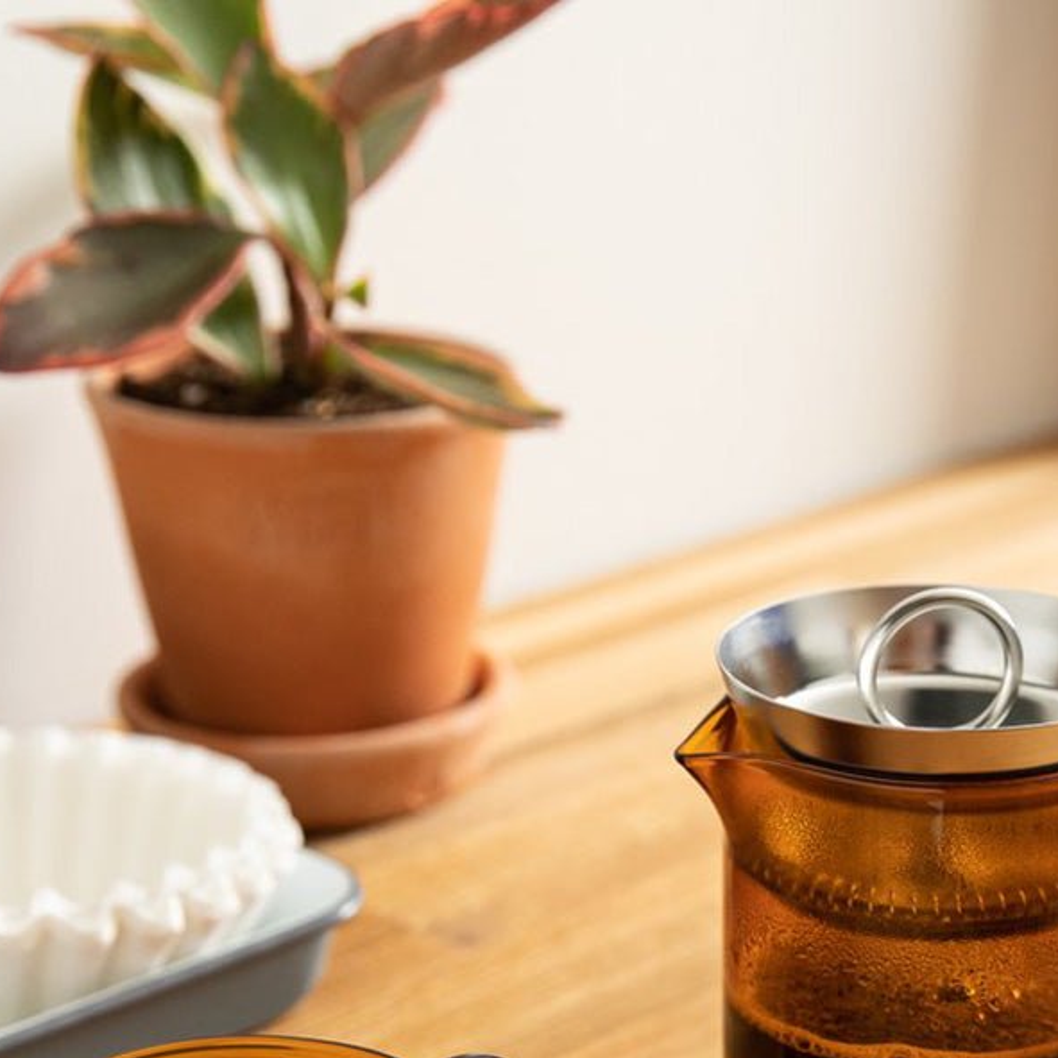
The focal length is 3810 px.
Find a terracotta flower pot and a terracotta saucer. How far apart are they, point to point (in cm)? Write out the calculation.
Terracotta flower pot: pixel (305, 561), depth ≈ 109.4 cm
Terracotta saucer: pixel (348, 756), depth ≈ 111.4 cm
Difference in the image plane ≈ 5.6 cm
Depth difference = 111.4 − 109.4 = 2.0 cm
Straight-line distance = √(difference in the image plane² + depth difference²) = √(5.6² + 2.0²) = 5.9 cm
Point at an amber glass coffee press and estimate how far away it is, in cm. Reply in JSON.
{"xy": [953, 949], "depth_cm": 81.2}
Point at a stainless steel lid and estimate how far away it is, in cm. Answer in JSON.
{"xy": [946, 681], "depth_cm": 84.3}
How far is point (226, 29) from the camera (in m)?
1.060
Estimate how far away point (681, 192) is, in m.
1.368
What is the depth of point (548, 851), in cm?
112.1
